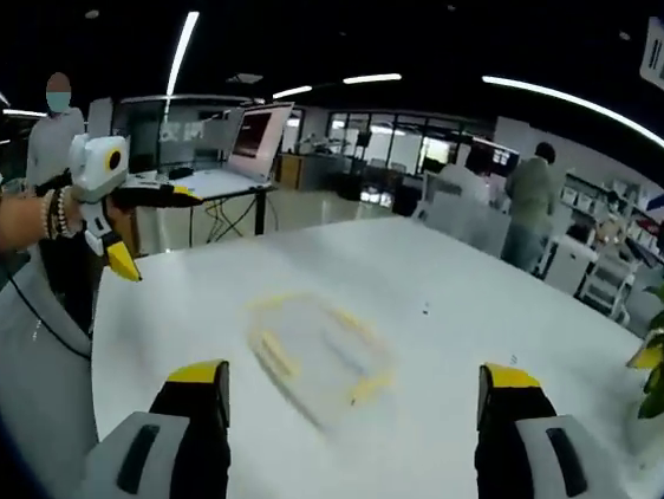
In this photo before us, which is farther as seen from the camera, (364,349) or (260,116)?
(260,116)

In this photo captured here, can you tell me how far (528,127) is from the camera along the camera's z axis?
12.513 feet

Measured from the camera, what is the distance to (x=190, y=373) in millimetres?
87

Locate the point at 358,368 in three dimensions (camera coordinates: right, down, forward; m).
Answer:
(0.036, 0.169, 0.328)

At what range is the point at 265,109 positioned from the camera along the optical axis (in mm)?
729

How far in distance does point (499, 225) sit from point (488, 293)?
78.7 centimetres

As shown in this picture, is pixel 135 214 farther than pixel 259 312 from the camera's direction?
Yes

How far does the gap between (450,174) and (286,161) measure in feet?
12.923

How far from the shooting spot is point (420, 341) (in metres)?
0.392

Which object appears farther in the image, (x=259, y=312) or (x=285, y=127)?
(x=285, y=127)

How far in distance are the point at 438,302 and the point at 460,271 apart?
233 mm

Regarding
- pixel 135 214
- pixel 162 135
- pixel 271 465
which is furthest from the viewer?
pixel 162 135

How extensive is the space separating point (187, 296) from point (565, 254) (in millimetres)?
3073

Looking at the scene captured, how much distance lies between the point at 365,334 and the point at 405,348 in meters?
0.071

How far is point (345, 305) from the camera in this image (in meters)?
0.466

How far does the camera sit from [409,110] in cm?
503.1

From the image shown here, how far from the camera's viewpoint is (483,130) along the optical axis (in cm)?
441.9

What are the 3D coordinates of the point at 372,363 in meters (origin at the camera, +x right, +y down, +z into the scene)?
(0.058, 0.168, 0.338)

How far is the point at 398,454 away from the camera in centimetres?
20.2

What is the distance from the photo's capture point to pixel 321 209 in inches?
157.74

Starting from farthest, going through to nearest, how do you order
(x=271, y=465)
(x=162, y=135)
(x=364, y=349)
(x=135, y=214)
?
(x=162, y=135), (x=135, y=214), (x=364, y=349), (x=271, y=465)

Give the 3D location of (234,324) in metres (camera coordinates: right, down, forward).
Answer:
(-0.160, 0.120, 0.373)

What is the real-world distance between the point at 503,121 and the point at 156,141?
25.135 ft
